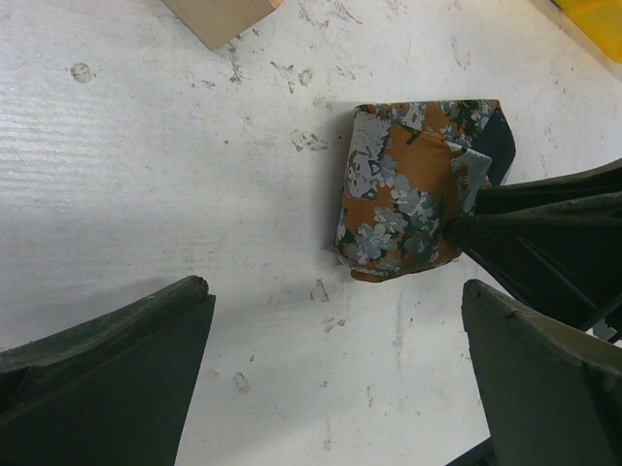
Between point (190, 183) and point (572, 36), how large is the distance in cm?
41.6

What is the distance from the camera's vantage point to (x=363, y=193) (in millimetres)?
202

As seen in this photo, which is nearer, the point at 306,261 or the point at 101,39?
the point at 101,39

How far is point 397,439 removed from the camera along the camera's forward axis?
27.1 cm

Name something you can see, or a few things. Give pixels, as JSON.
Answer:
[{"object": "brown-rust floral tie", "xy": [400, 194]}]

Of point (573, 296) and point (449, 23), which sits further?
point (449, 23)

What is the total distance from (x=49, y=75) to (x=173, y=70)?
0.143 ft

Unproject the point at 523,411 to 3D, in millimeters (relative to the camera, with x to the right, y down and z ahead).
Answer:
(49, 41, 91)

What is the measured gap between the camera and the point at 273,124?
205 millimetres

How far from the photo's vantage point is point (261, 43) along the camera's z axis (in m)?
0.20

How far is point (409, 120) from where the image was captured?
0.696ft

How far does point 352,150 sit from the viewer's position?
0.21 metres

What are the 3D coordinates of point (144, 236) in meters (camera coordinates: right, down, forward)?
(-0.066, 0.001, 0.174)

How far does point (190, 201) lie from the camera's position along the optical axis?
0.18 meters

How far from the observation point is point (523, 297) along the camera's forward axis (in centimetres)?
20.2

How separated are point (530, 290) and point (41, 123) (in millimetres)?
217

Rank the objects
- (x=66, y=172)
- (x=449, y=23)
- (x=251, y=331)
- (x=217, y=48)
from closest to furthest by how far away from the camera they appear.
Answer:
1. (x=66, y=172)
2. (x=217, y=48)
3. (x=251, y=331)
4. (x=449, y=23)

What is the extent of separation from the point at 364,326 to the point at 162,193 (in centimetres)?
13.6
